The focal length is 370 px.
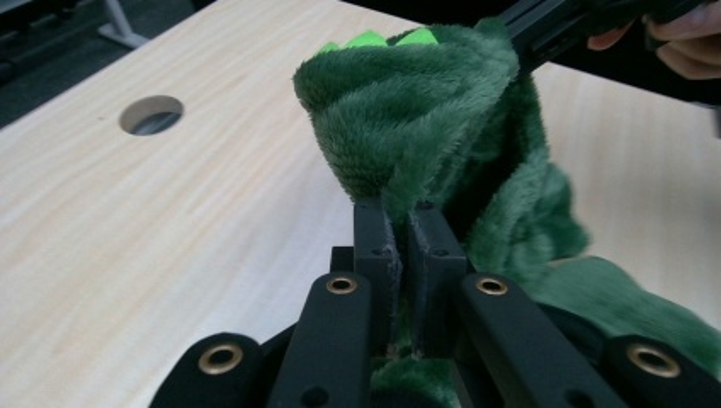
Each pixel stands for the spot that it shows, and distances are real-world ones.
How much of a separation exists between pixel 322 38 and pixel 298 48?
30 millimetres

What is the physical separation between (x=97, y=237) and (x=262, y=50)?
0.227 meters

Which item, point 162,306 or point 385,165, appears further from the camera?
point 162,306

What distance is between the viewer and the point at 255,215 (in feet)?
0.807

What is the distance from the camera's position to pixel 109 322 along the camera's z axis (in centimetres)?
20.0

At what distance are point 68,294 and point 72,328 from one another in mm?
22

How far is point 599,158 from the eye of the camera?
0.292m

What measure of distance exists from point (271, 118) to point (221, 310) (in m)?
0.163

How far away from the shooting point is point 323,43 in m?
0.372

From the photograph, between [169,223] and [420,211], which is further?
[169,223]

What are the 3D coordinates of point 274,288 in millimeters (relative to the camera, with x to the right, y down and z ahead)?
(-50, 49, 216)

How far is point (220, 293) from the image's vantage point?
21.3cm

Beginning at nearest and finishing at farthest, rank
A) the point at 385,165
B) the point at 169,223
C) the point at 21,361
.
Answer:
the point at 385,165, the point at 21,361, the point at 169,223

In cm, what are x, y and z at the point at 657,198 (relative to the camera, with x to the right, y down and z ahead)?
(21.9, -0.5, 27.0)

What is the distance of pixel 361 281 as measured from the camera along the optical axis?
0.073 metres

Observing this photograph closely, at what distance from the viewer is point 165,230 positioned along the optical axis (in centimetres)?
23.6

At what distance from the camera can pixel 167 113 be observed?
1.046 feet

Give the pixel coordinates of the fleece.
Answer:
[424, 119]
